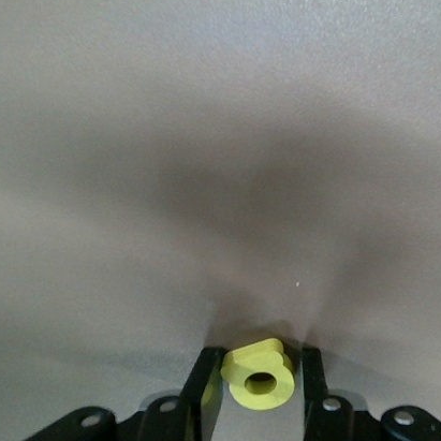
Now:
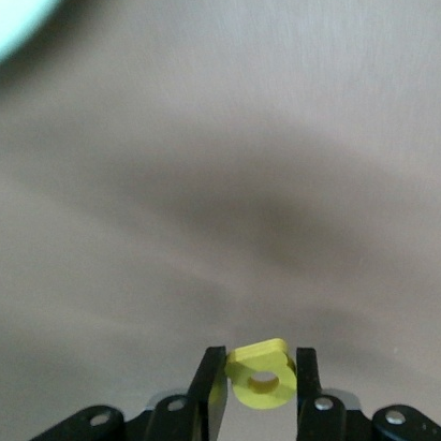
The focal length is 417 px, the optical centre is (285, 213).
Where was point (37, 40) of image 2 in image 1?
out of view
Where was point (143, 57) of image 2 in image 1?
out of view
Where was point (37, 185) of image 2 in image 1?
out of view
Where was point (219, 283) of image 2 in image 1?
[243, 165]
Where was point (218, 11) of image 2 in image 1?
out of view
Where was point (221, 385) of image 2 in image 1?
on the gripper
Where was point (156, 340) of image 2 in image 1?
[159, 253]
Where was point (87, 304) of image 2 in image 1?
[61, 203]
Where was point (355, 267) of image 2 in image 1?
[439, 132]
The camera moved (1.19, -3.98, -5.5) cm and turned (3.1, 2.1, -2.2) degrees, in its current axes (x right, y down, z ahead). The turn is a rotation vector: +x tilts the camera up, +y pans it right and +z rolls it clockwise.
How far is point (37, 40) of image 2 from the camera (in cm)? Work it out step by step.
Same point in image 1: out of view, so can't triangulate
Estimated depth ~ 15.3 cm
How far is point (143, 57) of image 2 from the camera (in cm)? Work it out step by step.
Same point in image 1: out of view, so can't triangulate
Estimated depth ~ 15.6 cm
